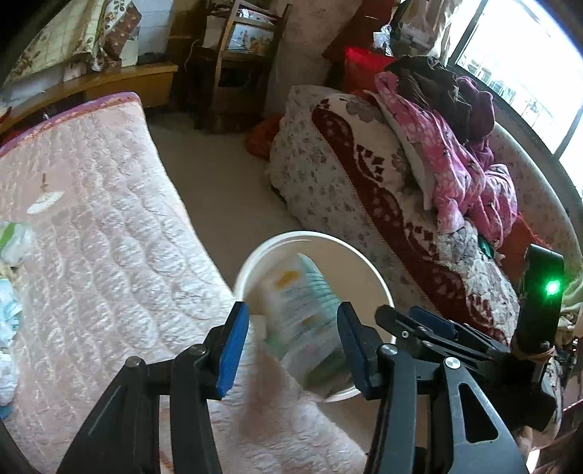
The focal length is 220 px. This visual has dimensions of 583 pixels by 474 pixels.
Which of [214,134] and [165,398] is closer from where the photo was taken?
[165,398]

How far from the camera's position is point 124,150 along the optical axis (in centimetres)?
23.3

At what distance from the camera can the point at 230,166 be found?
0.984 m

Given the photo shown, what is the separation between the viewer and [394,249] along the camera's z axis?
20.37 inches

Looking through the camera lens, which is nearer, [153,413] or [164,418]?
[153,413]

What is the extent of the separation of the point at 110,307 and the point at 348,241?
25.10 inches

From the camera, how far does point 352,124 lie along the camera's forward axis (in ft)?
1.724

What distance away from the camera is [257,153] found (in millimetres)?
1075

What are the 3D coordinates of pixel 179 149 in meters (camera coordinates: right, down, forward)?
(-0.569, -0.514, 0.953)

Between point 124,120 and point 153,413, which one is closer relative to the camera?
point 153,413

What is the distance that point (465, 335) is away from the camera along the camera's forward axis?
0.147m

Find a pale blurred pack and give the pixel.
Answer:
(302,310)

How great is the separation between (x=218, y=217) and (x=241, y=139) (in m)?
0.641

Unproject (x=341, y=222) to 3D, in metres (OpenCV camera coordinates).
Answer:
(0.157, -0.084, 0.674)

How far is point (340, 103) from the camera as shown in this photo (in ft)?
1.739

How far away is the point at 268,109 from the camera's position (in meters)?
1.199

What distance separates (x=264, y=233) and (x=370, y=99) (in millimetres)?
598

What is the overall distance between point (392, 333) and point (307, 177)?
670mm
